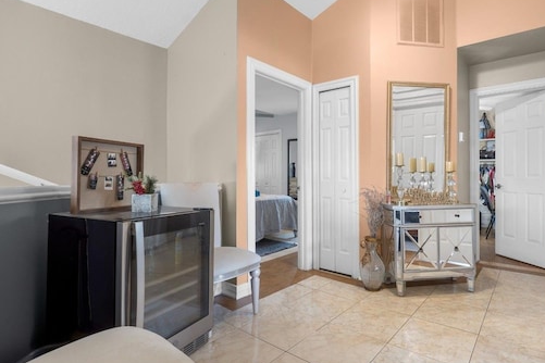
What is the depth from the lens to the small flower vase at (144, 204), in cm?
163.7
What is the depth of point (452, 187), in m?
3.046
